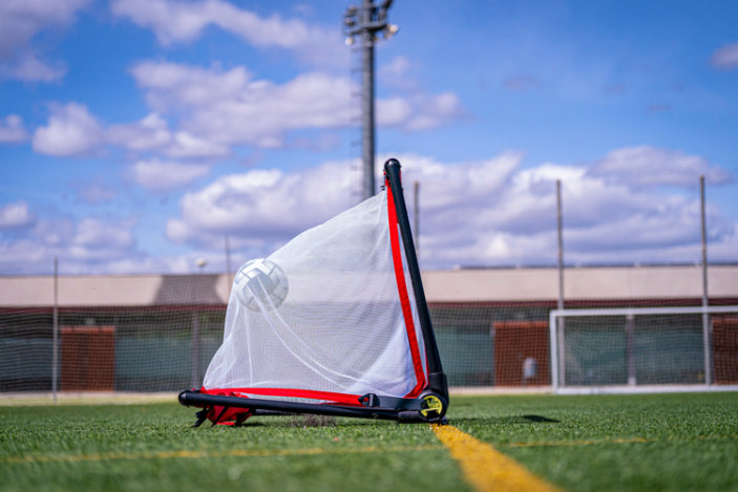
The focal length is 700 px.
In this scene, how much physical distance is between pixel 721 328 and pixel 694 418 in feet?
42.9

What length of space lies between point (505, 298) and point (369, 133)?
693cm

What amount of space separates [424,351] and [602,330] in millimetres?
14789

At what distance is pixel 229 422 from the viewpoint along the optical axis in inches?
215

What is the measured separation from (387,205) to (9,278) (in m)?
19.8

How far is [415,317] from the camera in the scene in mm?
5352

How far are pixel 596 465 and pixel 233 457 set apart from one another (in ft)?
5.11

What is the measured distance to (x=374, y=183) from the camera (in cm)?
1845

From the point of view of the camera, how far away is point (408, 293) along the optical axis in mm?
5336

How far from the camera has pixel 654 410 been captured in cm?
764

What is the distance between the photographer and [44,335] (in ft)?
61.8

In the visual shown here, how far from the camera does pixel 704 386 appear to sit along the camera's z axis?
1514 cm

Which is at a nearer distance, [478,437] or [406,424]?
[478,437]

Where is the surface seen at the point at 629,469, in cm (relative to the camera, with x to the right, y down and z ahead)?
(100, 86, 272)

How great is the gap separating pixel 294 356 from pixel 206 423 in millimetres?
1661

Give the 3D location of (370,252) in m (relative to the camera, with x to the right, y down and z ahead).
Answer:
(0.01, 0.05, 5.38)

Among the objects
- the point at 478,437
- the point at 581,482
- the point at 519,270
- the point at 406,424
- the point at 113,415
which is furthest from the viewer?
the point at 519,270

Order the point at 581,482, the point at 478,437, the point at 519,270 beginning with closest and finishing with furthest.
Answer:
the point at 581,482
the point at 478,437
the point at 519,270

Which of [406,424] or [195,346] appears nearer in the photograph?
[406,424]

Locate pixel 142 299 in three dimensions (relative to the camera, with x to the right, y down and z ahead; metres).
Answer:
(-7.08, 1.67, 22.00)

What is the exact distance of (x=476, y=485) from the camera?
240 cm

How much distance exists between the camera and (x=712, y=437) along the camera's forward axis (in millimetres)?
3965

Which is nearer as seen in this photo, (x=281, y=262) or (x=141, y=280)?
(x=281, y=262)
